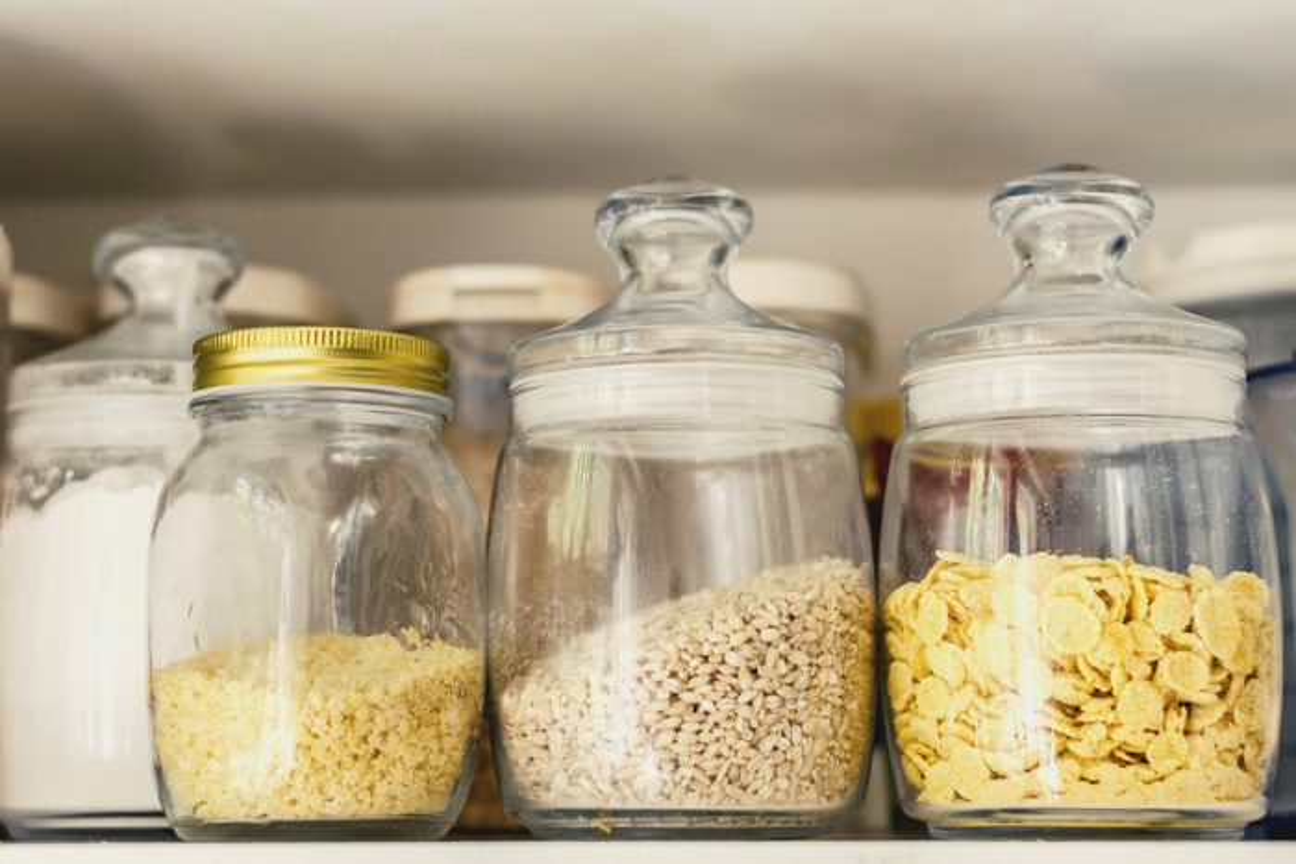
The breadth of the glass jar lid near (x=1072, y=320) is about 0.104m.
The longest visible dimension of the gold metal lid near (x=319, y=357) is 0.080m.
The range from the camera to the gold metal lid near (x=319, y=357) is 0.704m.
